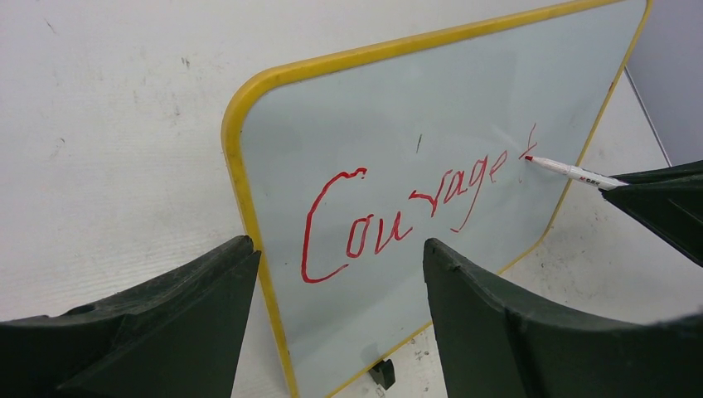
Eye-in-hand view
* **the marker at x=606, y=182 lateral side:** right
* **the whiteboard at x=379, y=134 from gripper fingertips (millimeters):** 61
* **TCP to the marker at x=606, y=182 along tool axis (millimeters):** 108
